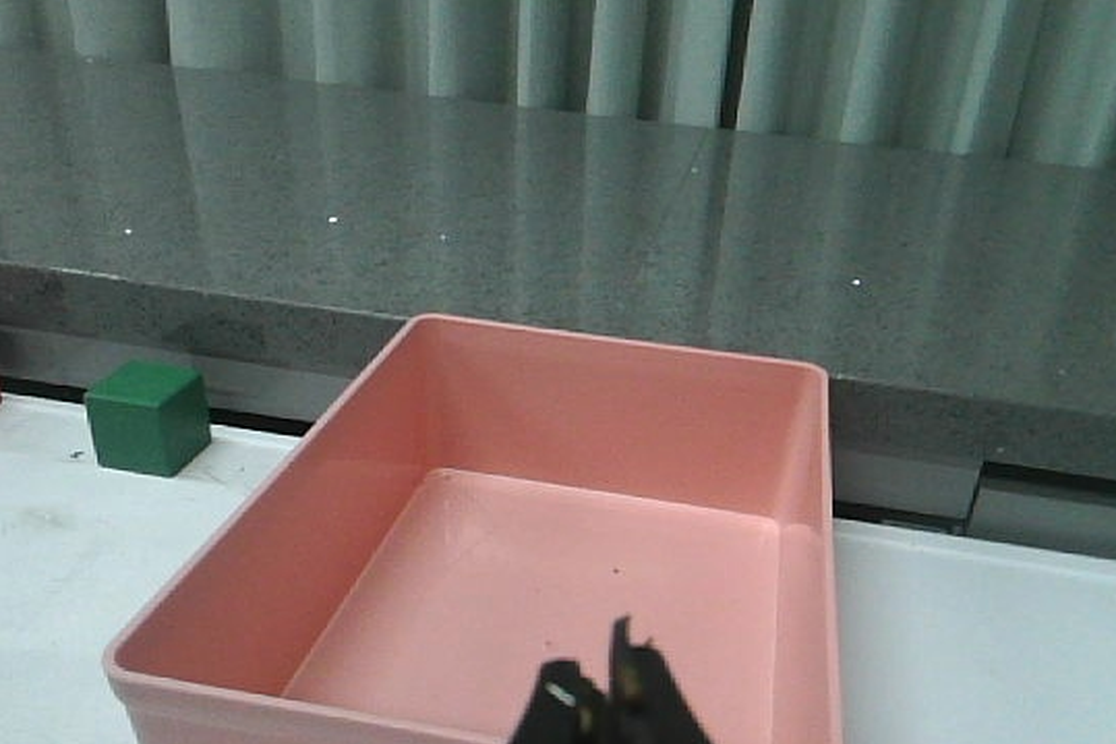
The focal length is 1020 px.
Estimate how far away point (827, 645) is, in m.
0.358
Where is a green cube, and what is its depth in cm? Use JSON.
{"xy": [148, 415], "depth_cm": 59.1}
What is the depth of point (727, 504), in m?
0.605
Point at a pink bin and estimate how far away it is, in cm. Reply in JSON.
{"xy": [512, 488], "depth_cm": 61.3}
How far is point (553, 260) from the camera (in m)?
0.715
